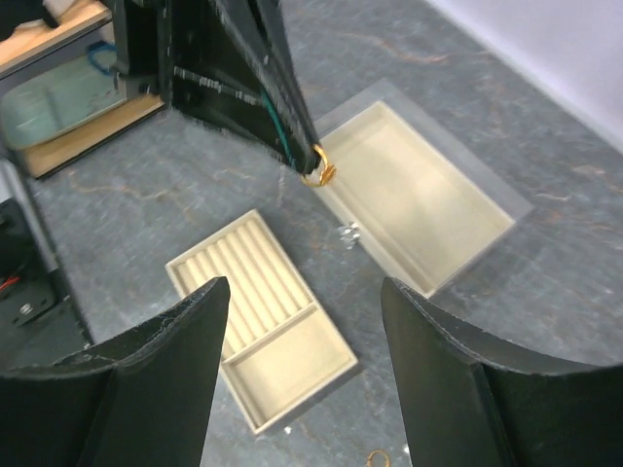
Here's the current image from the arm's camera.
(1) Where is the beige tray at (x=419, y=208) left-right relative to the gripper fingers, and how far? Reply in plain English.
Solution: 134 millimetres to the right.
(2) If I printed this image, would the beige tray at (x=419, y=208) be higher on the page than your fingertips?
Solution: Yes.
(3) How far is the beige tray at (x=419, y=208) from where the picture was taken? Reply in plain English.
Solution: That's 454 millimetres.
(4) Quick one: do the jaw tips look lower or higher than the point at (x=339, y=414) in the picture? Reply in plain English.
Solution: The jaw tips are higher in the picture.
